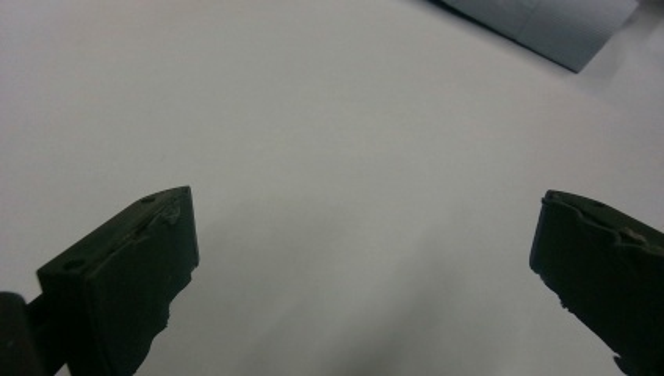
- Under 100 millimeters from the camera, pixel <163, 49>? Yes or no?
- No
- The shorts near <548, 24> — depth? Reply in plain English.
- Looks like 254 millimeters.
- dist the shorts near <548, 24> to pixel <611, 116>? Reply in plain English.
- Best guess: 83 millimeters.
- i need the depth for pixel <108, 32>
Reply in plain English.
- Depth: 233 millimeters.
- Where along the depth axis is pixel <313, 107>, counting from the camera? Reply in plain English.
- Somewhere near 207 millimeters.
